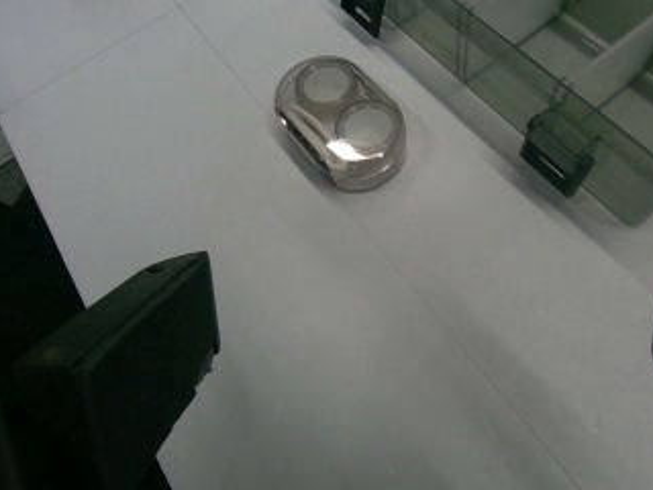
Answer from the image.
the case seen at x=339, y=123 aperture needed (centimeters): 4.2
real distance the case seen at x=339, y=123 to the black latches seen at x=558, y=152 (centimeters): 8.4
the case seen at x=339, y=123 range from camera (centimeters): 17.9
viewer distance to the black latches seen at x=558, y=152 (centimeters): 15.7
